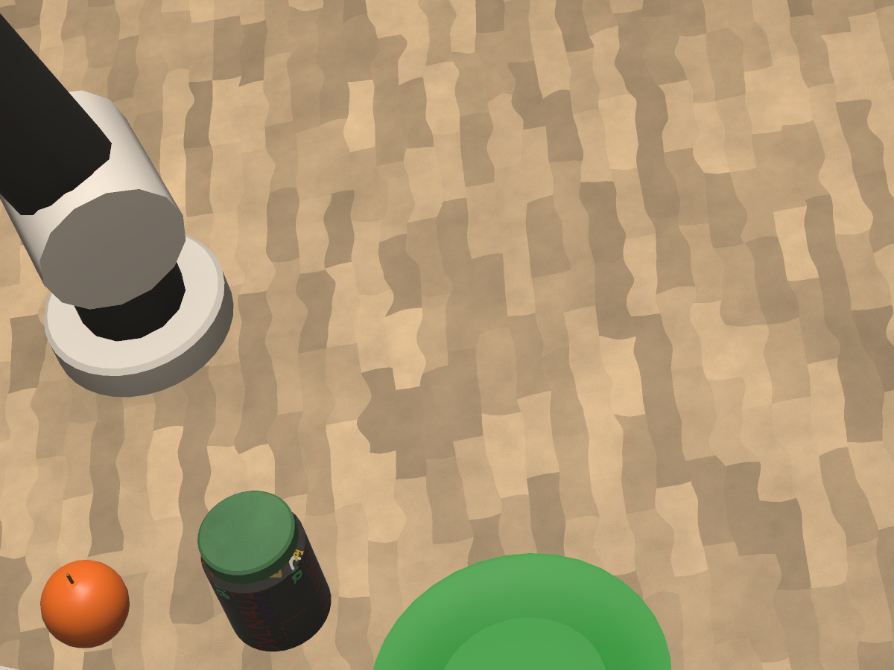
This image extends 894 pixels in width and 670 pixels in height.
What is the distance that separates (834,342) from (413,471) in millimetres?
318

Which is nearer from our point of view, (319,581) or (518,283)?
(319,581)

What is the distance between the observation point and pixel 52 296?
1733mm

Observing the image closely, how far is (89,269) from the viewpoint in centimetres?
159.2

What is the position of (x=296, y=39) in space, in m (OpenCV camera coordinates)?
(-0.129, -0.253, 1.913)

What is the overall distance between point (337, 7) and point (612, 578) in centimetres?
65.1

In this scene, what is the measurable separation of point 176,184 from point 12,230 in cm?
14.1

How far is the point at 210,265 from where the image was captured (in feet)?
5.649

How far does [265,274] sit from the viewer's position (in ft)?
5.751

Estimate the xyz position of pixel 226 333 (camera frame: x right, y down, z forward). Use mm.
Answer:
(-169, -1, 1716)

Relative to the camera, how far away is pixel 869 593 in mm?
1477

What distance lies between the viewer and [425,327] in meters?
1.689

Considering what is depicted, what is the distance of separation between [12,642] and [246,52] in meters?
0.584

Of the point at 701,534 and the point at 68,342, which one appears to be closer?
the point at 701,534

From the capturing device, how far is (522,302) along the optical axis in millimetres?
1687

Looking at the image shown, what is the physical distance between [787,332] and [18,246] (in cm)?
63.3

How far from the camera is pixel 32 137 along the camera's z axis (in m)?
1.513

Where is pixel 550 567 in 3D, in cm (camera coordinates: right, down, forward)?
(7.1, 15.8, 151.8)

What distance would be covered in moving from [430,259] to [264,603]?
0.361 meters

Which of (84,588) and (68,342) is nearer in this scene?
(84,588)

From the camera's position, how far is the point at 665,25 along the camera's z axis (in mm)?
1841
